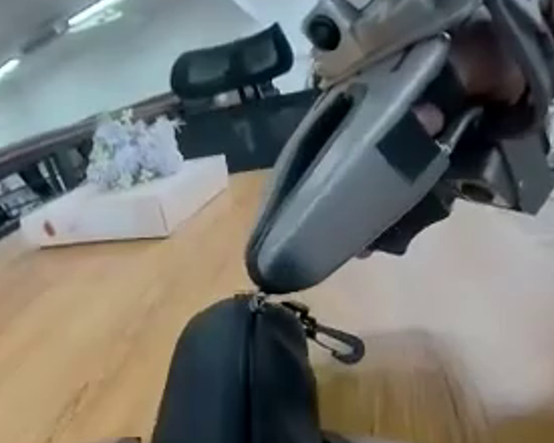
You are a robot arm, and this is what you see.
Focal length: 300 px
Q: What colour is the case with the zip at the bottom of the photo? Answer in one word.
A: Black
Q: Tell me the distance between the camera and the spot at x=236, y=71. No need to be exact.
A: Approximately 789 mm.
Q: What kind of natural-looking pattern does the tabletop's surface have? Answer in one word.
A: Woodgrain
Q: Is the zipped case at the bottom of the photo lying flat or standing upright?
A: The case is standing upright.
